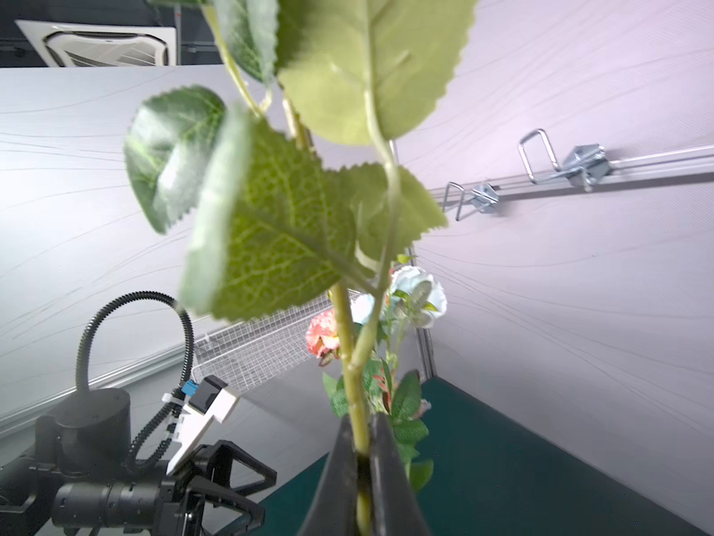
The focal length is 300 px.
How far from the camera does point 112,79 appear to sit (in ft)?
1.83

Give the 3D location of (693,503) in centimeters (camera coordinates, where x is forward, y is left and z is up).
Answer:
(51.1, -56.4, -36.9)

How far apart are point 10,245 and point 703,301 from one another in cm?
109.0

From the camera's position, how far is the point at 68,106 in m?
0.53

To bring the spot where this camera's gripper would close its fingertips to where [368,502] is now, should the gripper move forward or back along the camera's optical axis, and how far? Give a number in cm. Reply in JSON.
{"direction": "back", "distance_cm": 1.9}

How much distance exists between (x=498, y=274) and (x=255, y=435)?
0.70 meters

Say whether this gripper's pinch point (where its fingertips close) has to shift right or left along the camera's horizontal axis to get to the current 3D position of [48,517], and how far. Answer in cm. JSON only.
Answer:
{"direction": "left", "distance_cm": 30.7}

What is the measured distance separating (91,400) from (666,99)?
2.508ft

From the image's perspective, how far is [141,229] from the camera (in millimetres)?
605

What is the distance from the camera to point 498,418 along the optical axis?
2.630ft

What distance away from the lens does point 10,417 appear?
52.8cm

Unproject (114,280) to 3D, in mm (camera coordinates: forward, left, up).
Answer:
(590, 482, -23)

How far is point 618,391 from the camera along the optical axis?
55.9 centimetres

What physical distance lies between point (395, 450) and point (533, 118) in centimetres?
61.4

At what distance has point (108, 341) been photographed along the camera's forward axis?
597mm

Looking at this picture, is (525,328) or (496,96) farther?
(525,328)

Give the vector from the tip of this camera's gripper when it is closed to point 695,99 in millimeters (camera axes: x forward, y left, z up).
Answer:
(275, -420, 244)

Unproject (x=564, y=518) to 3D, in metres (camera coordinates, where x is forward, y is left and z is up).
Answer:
(0.557, -0.379, -0.429)

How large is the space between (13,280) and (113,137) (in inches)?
11.34

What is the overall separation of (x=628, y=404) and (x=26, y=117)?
1.16m

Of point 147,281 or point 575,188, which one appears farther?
point 147,281

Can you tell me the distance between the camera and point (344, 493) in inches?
2.55

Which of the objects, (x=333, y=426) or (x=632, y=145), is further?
(x=333, y=426)

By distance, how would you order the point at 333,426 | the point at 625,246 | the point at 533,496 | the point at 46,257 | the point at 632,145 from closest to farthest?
the point at 632,145
the point at 625,246
the point at 46,257
the point at 533,496
the point at 333,426

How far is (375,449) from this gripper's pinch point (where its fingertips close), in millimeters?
20

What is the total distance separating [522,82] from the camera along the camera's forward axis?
1.730 feet

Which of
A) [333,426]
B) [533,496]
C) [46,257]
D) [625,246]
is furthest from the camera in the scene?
[333,426]
